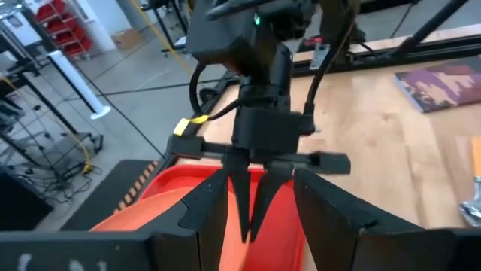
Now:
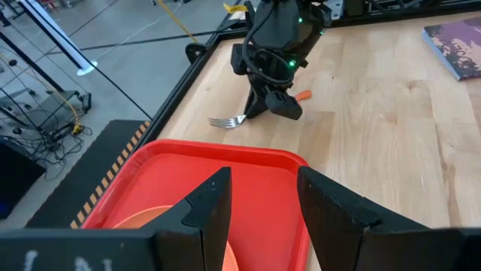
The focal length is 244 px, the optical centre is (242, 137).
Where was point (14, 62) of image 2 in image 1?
[39, 106]
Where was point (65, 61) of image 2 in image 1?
[82, 106]
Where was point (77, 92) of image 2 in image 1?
[90, 134]
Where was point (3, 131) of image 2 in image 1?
[16, 171]
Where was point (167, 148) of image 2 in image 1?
[184, 172]
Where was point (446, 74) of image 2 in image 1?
[414, 108]
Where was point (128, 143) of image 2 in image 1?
[136, 181]
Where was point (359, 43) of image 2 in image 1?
[344, 85]
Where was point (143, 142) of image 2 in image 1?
[163, 168]
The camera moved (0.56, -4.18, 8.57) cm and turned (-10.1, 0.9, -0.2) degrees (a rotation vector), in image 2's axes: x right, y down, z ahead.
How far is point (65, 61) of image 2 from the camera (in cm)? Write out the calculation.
Same point in image 1: (82, 106)
Lens distortion: small
Corrected for the turn = (82, 106) rotated by (10.1, -0.9, 0.2) degrees = (70, 60)
Disparity in x = 70 - 65 = 5 px, too small to triangulate
Depth: about 382.1 cm
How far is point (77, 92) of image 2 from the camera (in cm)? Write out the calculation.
Same point in image 1: (90, 134)
Lens distortion: small
Corrected for the turn = (90, 134) rotated by (10.1, -0.9, 0.2) degrees = (82, 90)
Disparity in x = 82 - 77 = 5 px, too small to triangulate
Depth: about 303.6 cm
